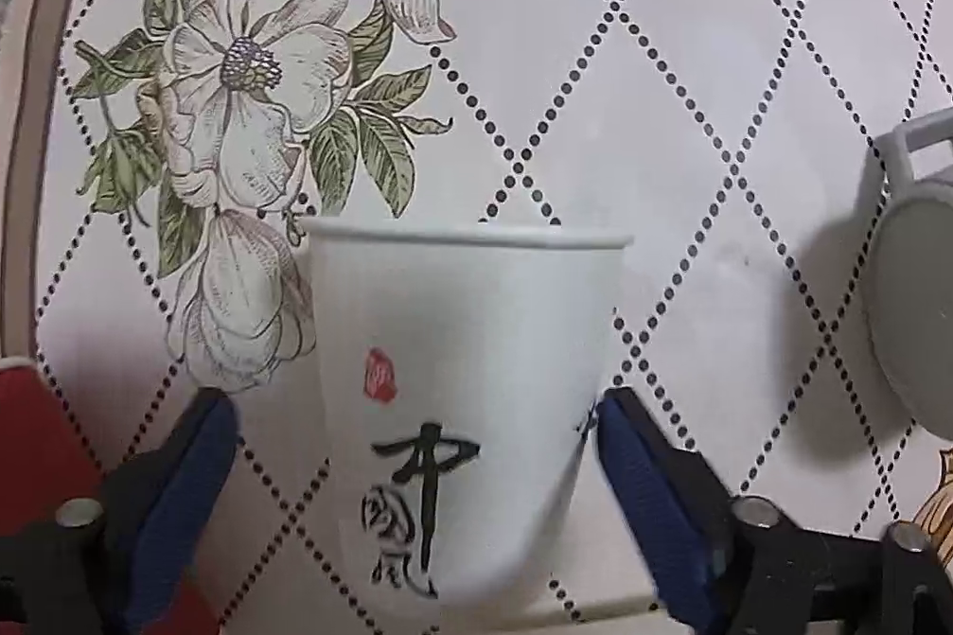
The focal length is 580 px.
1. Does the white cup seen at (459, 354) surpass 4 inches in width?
No.
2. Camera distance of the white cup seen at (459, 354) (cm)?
9.7 centimetres.
